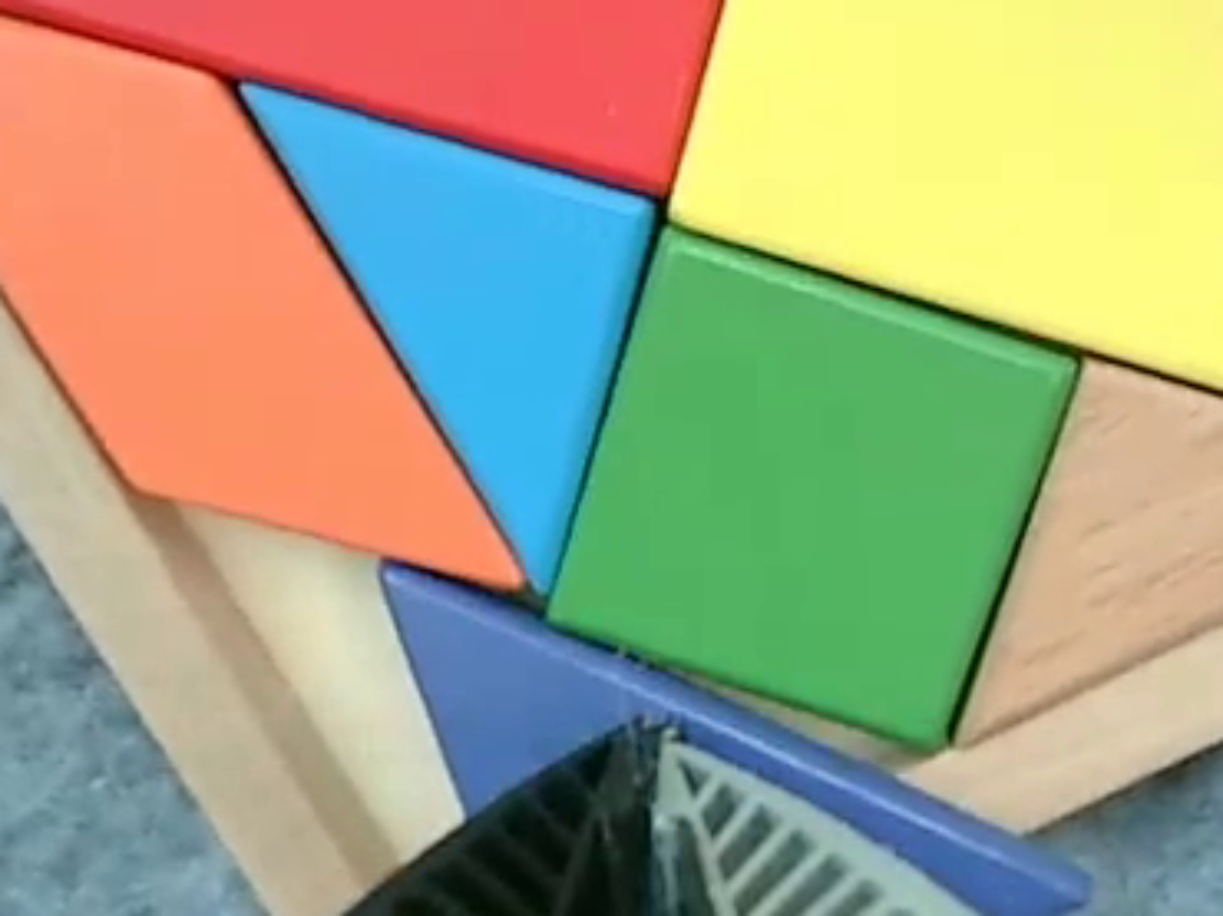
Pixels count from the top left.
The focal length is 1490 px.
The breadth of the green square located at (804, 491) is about 35 mm.
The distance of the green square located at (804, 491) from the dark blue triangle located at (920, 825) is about 30 mm.
